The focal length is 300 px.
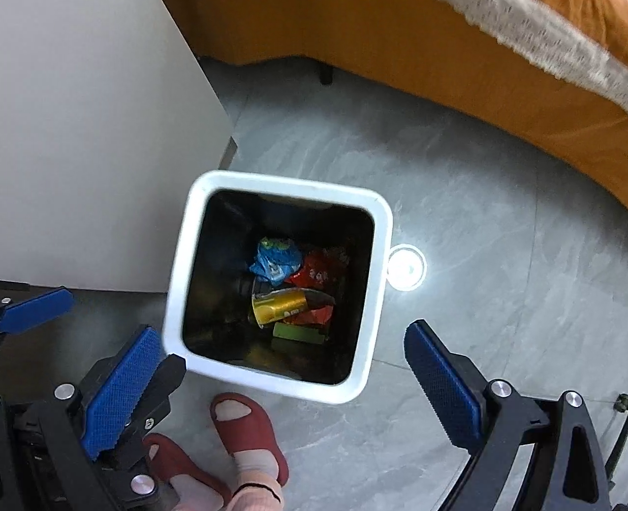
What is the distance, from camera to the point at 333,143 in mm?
615

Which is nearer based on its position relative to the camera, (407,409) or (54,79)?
(54,79)

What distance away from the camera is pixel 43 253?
0.635 ft

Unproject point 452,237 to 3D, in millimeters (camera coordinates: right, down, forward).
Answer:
(287, -35, 581)

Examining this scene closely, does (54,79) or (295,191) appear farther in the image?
(295,191)

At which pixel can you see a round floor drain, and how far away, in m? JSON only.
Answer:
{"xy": [406, 268], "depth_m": 0.577}

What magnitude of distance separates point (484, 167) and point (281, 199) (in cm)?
53.4

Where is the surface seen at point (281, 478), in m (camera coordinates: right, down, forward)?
(-0.052, 0.452, 0.489)

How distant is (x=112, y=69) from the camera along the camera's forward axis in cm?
20.1

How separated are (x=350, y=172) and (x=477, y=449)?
1.936 ft

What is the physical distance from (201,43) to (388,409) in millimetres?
816

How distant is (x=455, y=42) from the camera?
12.47 inches

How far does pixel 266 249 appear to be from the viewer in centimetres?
52.5

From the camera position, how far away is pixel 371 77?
49.0 centimetres

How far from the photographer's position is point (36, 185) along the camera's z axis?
16.6 centimetres

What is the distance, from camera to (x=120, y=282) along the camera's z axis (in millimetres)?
335

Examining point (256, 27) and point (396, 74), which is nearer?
point (256, 27)

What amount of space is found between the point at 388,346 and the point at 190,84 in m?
0.558
